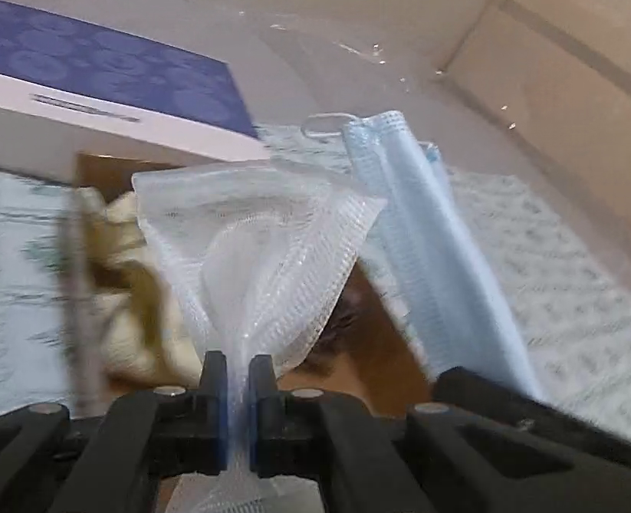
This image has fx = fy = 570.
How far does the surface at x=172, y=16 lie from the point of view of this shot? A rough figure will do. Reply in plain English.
That's 963 mm.
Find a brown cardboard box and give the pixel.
x=86, y=230
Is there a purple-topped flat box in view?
Yes
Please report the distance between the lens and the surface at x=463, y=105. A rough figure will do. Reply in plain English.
Roughly 1504 mm from the viewpoint.
